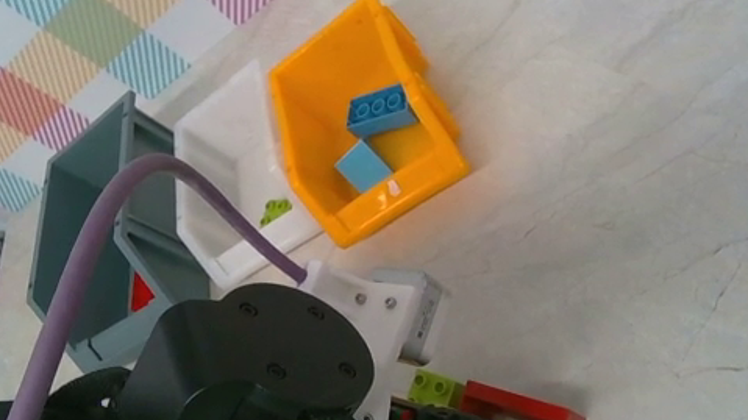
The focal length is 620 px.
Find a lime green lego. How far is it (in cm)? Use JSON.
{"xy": [436, 389], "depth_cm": 40.0}
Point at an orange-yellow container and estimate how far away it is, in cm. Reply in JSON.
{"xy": [363, 53], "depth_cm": 54.0}
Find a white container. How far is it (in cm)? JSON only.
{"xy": [225, 138], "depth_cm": 63.8}
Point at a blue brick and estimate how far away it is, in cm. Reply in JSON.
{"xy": [381, 111], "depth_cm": 52.1}
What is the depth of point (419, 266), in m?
0.470
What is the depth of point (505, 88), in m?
0.481
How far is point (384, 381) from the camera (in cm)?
28.1
